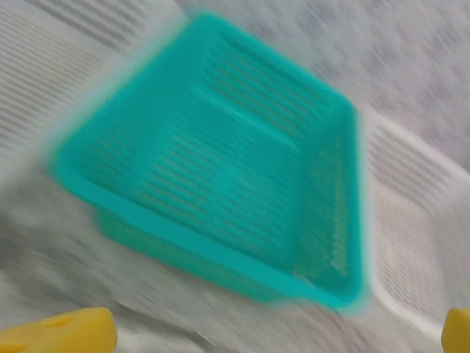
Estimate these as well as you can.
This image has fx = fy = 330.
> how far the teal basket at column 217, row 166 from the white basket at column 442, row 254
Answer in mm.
388
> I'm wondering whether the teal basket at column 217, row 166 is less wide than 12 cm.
no
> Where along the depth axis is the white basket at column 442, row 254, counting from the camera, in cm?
53.6
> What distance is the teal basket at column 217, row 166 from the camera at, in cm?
42.3
